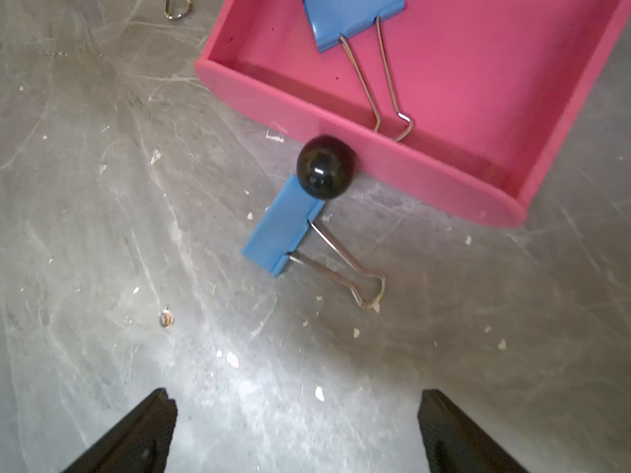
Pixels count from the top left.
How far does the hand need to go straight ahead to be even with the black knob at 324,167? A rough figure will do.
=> 8 centimeters
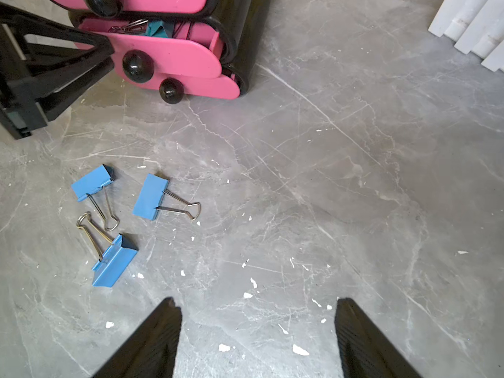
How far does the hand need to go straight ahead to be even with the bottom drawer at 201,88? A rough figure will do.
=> 27 centimeters
